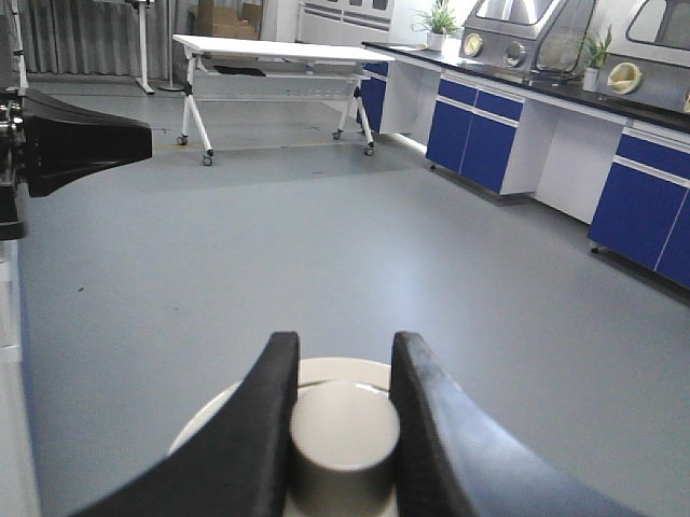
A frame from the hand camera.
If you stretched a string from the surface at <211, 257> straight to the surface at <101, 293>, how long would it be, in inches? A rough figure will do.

19 inches.

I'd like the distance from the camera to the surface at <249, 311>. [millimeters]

1971 millimeters.

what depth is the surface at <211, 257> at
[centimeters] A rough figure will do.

232 centimeters.

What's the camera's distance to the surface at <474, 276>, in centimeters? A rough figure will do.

244 centimeters.

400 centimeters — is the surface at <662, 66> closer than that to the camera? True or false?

True.

